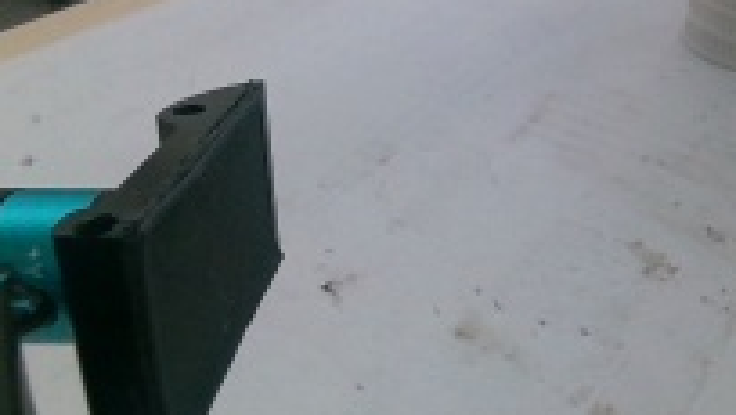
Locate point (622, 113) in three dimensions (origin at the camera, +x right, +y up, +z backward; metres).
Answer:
(0.120, 0.044, -0.354)

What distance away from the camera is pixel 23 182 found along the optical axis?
1.124 feet

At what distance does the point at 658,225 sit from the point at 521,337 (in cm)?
8.0

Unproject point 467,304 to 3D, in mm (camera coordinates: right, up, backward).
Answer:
(35, -33, -272)

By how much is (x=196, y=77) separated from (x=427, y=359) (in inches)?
8.43

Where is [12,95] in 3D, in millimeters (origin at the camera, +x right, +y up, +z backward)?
(-169, 55, -399)

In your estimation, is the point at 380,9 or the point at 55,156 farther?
the point at 380,9

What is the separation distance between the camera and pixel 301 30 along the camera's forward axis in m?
0.438

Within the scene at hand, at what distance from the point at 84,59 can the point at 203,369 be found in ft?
1.242

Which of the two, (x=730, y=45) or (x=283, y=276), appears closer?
(x=283, y=276)

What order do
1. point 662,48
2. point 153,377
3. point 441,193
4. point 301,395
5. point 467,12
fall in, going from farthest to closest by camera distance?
1. point 467,12
2. point 662,48
3. point 441,193
4. point 301,395
5. point 153,377

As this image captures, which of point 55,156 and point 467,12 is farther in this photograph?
point 467,12

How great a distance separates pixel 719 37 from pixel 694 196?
11.9 centimetres

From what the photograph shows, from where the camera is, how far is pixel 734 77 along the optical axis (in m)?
0.375

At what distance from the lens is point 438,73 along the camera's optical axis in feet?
1.288

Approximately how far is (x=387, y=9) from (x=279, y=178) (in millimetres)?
167

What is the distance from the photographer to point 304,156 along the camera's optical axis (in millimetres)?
345

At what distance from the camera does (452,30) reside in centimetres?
42.9

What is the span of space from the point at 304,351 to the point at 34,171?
0.159 m

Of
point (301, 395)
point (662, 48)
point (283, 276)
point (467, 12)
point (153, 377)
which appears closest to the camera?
point (153, 377)

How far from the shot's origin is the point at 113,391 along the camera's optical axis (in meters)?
0.072

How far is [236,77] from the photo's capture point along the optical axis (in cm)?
40.2

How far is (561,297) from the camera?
27.0 centimetres
